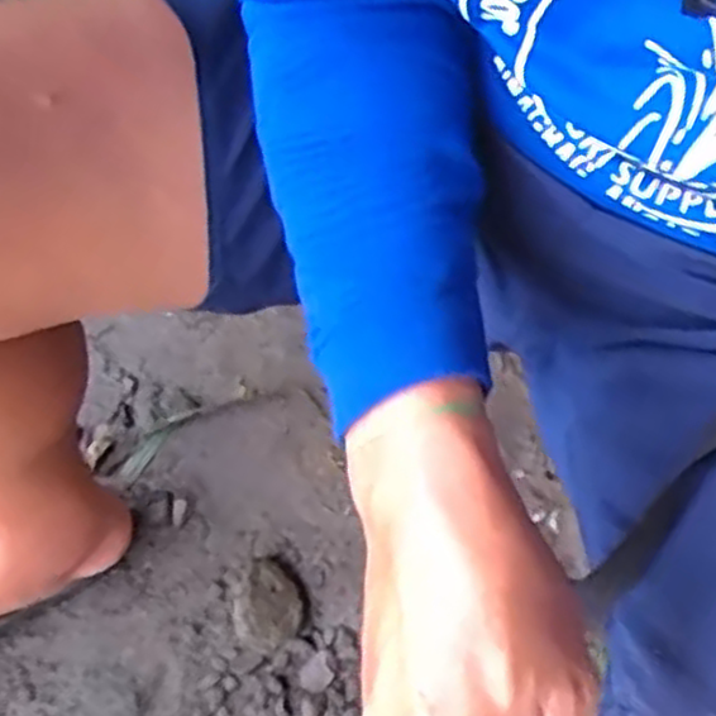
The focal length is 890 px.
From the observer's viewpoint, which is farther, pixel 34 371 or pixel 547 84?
pixel 34 371

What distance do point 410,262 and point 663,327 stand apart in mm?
155

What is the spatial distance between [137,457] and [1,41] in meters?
0.48

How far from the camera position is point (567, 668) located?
29.8 cm

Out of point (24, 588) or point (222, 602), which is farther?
point (222, 602)

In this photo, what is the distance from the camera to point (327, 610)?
2.444ft

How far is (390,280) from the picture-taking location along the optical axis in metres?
0.33

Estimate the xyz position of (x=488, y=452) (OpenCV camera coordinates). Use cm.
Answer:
(4.6, 3.2, 31.7)

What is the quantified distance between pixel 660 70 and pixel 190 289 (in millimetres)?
236

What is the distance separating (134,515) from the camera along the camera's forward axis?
2.508 ft

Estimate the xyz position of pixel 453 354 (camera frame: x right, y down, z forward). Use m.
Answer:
(0.035, -0.002, 0.325)

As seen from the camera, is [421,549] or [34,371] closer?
[421,549]

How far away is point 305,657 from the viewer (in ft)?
2.43

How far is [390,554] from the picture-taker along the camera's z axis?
0.32m

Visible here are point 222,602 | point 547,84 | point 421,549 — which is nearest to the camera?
point 421,549

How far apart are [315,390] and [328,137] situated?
460 mm

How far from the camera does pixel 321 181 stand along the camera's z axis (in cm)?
34.7

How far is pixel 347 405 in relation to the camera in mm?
340

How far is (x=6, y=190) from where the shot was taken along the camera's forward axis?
13.58 inches

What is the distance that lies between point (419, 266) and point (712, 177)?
0.375 ft

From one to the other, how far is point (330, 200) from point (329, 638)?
485mm

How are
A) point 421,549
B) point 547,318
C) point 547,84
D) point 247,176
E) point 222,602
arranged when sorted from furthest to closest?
1. point 222,602
2. point 547,318
3. point 247,176
4. point 547,84
5. point 421,549

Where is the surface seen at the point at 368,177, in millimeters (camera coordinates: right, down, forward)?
(4, -69, 335)
